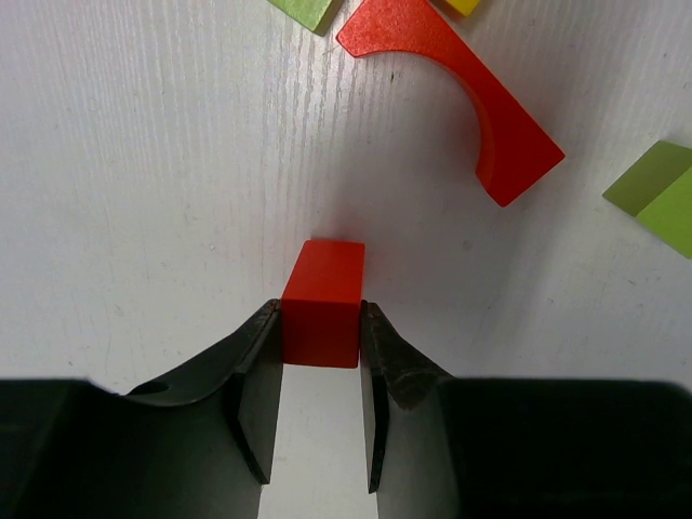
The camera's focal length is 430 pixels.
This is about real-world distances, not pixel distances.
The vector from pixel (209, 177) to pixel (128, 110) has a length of 4 cm.
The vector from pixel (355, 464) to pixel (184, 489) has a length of 20 cm.
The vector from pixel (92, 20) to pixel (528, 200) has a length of 18 cm.
